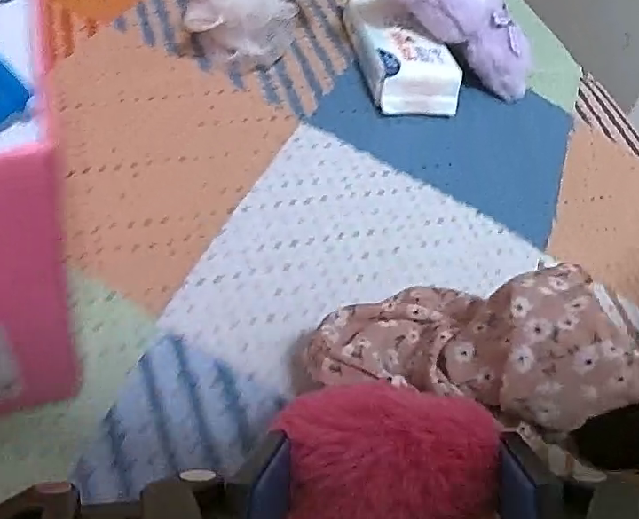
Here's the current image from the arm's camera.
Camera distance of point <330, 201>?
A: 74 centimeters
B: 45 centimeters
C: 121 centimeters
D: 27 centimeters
D
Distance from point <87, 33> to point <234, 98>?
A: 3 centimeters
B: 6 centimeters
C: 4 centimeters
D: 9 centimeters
D
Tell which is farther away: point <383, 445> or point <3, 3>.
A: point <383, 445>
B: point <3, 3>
B
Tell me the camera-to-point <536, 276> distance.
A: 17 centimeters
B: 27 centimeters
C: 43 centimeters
A
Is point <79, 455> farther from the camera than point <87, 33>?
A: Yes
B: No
B
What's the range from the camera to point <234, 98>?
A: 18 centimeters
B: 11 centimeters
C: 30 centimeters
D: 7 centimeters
C
